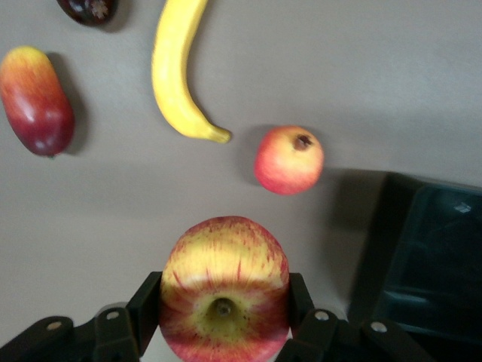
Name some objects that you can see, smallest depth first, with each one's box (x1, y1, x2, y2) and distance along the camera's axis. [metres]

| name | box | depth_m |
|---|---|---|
| yellow banana | [151, 0, 230, 143] | 0.301 |
| black plastic bin | [348, 173, 482, 361] | 0.412 |

